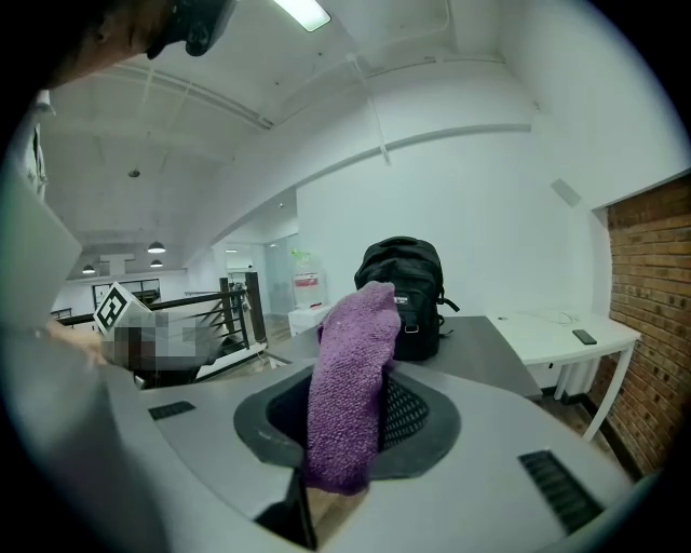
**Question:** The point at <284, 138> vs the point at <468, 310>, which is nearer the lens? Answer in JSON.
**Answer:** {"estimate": "point at <468, 310>"}

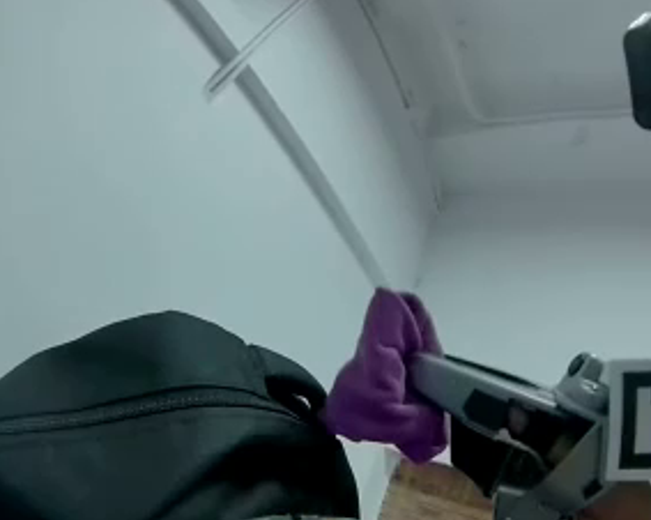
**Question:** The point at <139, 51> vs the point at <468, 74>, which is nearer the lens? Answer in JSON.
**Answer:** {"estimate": "point at <139, 51>"}

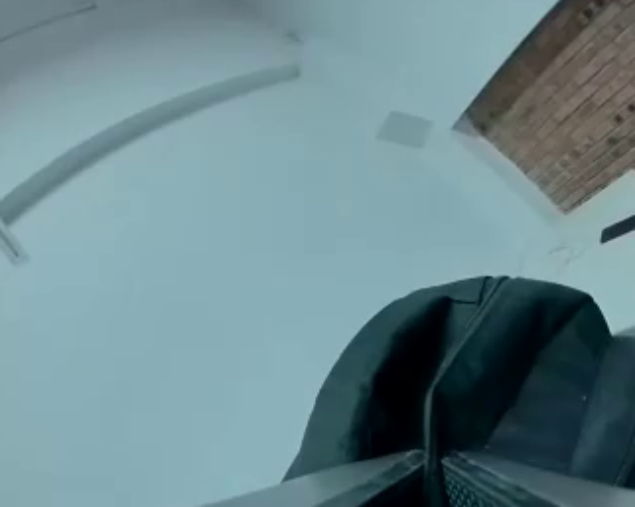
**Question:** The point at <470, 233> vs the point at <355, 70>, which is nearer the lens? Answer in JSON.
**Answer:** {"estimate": "point at <470, 233>"}

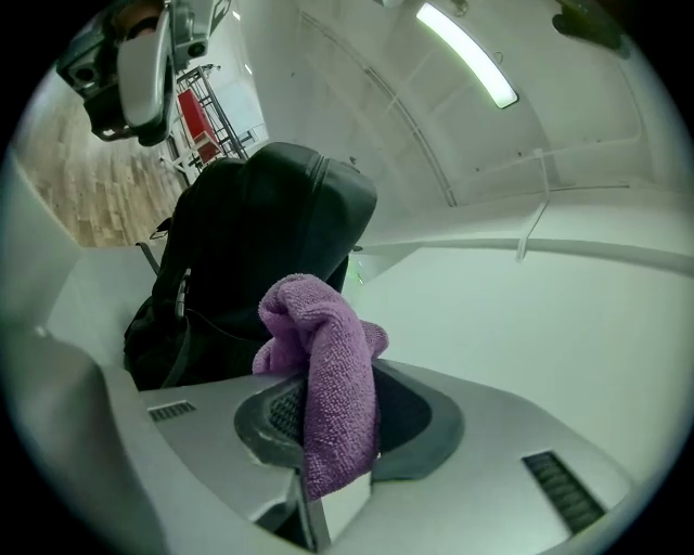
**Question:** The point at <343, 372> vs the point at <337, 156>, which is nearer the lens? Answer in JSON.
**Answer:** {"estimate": "point at <343, 372>"}

